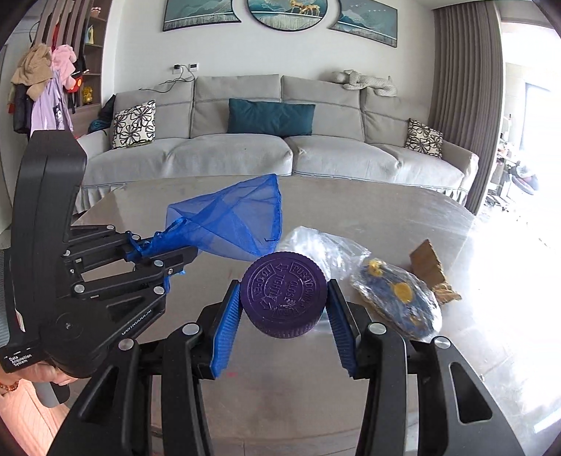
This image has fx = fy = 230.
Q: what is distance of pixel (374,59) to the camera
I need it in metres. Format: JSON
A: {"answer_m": 1.614}
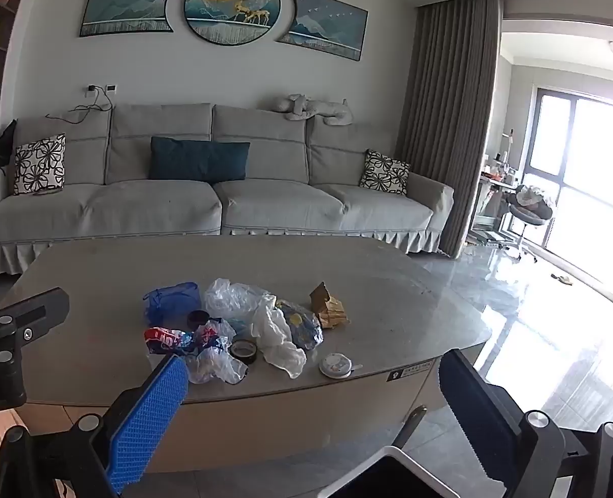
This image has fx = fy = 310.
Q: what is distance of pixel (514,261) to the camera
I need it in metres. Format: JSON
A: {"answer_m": 2.659}
